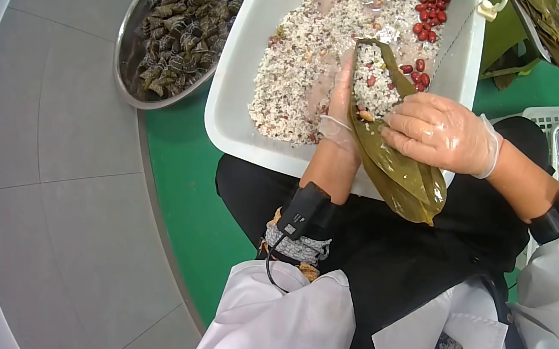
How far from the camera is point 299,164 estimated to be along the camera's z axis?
37.7cm

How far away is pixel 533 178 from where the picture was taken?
191mm

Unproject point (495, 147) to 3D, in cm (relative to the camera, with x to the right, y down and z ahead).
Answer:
(22.6, -3.1, 20.8)

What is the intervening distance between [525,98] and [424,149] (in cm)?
83.0

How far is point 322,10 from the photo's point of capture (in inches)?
19.74

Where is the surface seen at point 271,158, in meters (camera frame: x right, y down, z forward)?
(-0.011, -0.023, 0.386)

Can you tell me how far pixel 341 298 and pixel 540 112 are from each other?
56.4 cm

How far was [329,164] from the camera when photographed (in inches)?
12.35

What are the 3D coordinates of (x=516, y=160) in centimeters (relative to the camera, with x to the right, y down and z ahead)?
(26.1, -1.7, 20.4)

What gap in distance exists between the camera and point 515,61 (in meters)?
0.58

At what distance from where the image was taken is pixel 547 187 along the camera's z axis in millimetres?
179

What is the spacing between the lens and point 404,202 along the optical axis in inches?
10.25

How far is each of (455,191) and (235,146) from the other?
0.37 metres

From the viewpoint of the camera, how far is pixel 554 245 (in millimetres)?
165

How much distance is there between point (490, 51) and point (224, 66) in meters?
0.65

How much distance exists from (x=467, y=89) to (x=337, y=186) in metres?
0.24

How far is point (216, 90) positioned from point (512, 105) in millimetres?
914

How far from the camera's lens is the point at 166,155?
3.614 feet
